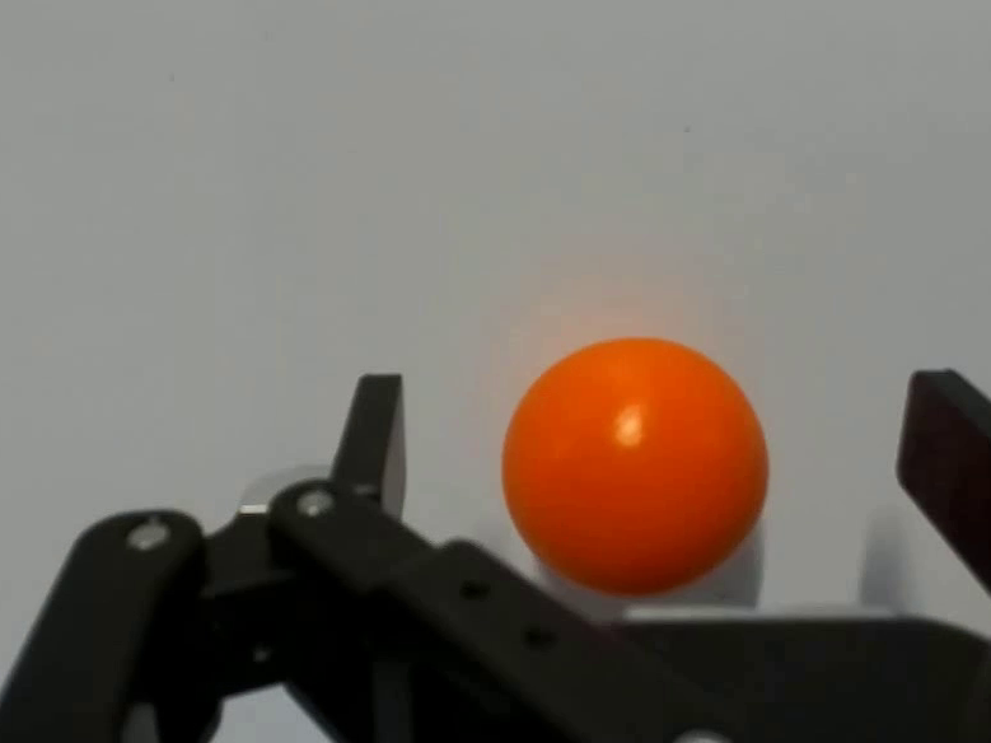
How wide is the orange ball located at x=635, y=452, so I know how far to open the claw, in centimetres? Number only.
4.9

